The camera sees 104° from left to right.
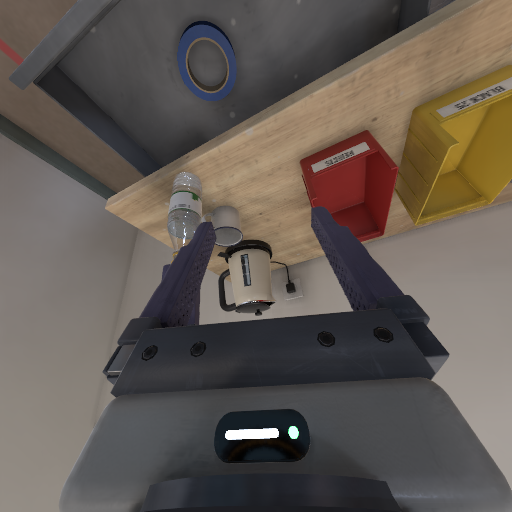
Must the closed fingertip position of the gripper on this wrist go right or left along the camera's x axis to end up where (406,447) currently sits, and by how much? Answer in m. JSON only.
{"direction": "right", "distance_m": 0.022}

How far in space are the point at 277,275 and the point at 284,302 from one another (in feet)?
0.427

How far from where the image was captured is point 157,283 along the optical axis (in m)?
1.242

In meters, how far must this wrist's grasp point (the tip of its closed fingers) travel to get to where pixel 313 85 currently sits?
0.337

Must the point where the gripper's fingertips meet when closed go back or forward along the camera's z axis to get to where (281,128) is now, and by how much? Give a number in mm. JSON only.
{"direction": "forward", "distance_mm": 214}

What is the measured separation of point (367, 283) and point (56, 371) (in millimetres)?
1407

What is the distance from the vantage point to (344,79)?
32.4cm

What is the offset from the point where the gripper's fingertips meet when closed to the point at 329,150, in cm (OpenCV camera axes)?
(14.9, -19.3, 24.9)

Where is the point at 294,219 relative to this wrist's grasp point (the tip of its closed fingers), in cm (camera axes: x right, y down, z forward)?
(11.6, -8.7, 45.6)

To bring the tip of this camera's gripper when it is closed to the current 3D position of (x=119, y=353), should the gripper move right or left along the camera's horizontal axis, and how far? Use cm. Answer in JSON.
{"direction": "left", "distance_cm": 5.4}

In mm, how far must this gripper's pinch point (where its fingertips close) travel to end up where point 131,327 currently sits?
117

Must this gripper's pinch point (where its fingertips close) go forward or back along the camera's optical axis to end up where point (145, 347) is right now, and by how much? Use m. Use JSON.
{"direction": "back", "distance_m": 0.104}

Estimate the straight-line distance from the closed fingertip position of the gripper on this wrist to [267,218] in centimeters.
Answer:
44.8

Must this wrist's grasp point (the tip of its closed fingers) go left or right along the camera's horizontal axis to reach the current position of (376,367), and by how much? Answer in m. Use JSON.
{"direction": "right", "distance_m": 0.024}

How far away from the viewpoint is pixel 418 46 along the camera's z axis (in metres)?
0.299

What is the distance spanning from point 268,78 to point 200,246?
0.490 m

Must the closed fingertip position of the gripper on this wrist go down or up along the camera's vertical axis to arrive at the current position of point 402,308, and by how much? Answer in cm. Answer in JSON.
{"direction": "down", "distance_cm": 4.5}

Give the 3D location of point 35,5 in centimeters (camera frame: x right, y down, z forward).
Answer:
(-82.9, -94.2, 74.7)

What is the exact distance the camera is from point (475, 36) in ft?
0.971

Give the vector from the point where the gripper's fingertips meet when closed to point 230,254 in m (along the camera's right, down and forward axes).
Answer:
(-0.096, 0.022, 0.545)
